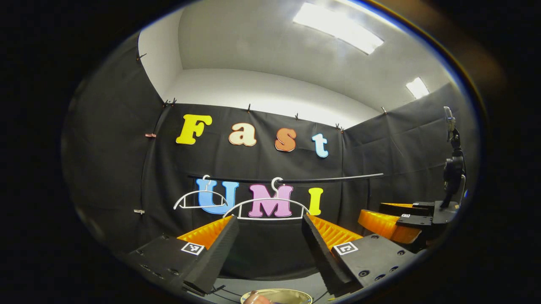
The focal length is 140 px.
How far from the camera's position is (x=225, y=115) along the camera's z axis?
118.7cm

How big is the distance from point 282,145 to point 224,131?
518mm

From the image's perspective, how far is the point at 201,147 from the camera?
101.1cm

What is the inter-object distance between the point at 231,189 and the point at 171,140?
72.6cm

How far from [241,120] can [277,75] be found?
5.644 feet

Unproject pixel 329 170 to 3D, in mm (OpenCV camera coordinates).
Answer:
(537, 174, 1119)

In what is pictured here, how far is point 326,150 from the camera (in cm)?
120.6

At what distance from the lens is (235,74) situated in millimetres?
2032

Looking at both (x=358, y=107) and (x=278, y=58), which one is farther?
(x=358, y=107)

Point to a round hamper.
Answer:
(296, 292)

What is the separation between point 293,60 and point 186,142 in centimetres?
222.2

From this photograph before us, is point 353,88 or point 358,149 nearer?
point 358,149

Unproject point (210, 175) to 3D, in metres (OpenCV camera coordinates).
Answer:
(-0.445, 0.185, 0.950)

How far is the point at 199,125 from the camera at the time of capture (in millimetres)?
1074

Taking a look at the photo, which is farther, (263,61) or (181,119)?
(263,61)

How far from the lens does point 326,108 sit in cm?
197.4

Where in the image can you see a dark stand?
(451, 169)

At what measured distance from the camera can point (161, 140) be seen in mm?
942

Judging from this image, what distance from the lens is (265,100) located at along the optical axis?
1847 millimetres
